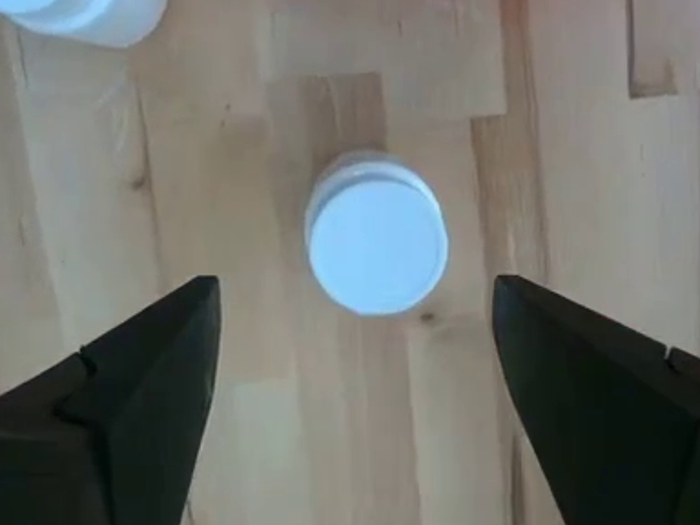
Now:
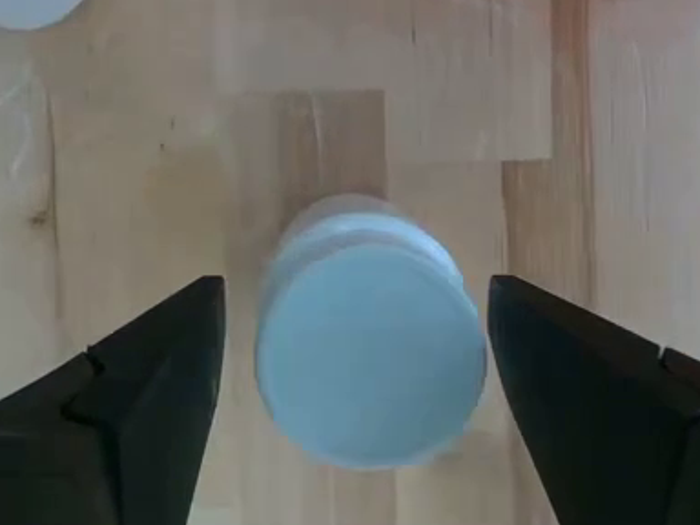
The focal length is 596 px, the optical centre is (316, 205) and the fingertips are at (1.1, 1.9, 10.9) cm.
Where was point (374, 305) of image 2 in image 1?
[383, 217]
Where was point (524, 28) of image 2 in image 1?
[480, 19]
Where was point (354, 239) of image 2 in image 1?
[364, 179]
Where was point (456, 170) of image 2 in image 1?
[437, 126]
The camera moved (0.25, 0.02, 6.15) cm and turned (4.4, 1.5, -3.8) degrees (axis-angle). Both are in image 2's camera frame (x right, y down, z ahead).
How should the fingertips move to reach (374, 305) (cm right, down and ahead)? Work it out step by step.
Same point in image 1: (383, 217)
Lens distortion: small
Without the rotation = (383, 217) rotated by (-4.4, -1.5, 3.8) degrees = (365, 267)
Shift in y = 267 − 305 = -38 px
Pixels from centre = 267 − 205 = 62 px
Depth = (focal length × move down − pixels from centre × move ahead) ÷ shift = (596 × 0.02 − 62 × 6.15) ÷ (-38) = (11.92 − 381.3) ÷ (-38) = -369.38 ÷ (-38) = 9.7 cm
Right of the camera = (x − centre x) × depth ÷ focal length = (374 − 316) × 9.7 ÷ 596 = 0.9 cm
Down from the camera = (y − centre y) × depth ÷ focal length = (305 − 205) × 9.7 ÷ 596 = 1.6 cm
Offset = (right, down, depth) − fingertips = (0.9, 1.6, 9.7) − (1.1, 1.9, 10.9) = (-0.2, -0.3, -1.2) cm
Would closing now pinch that exact spot? yes
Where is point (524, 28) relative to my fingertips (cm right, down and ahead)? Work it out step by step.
Same point in image 1: (480, 19)
Lens distortion: small
Without the rotation = (480, 19) rotated by (-4.4, -1.5, 3.8) degrees = (470, 80)
Shift in x = 470 − 524 = -54 px
Pixels from centre = 470 − 316 = 154 px
Depth = (focal length × move right − pixels from centre × move ahead) ÷ shift = (596 × 0.25 − 154 × 6.15) ÷ (-54) = (149 − 947.1) ÷ (-54) = -798.1 ÷ (-54) = 14.8 cm
Right of the camera = (x − centre x) × depth ÷ focal length = (524 − 316) × 14.8 ÷ 596 = 5.2 cm
Down from the camera = (y − centre y) × depth ÷ focal length = (28 − 205) × 14.8 ÷ 596 = -4.4 cm
Offset = (right, down, depth) − fingertips = (5.2, -4.4, 14.8) − (1.1, 1.9, 10.9) = (4.1, -6.3, 3.9) cm
Would closing now pinch that exact spot? no
